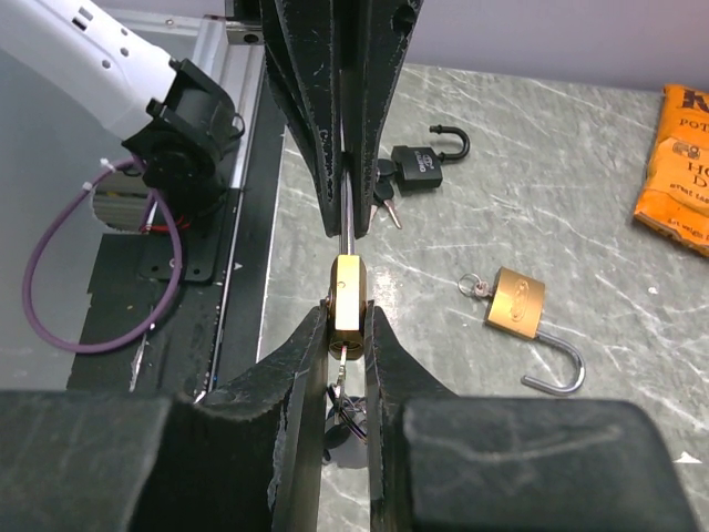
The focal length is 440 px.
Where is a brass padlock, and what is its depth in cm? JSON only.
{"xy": [517, 294], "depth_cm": 45.2}
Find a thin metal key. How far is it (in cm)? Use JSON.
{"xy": [384, 187], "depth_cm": 49.6}
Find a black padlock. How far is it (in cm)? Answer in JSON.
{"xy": [419, 172], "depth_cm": 49.4}
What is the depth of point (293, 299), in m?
0.439
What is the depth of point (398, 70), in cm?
14.8
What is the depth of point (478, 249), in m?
0.490
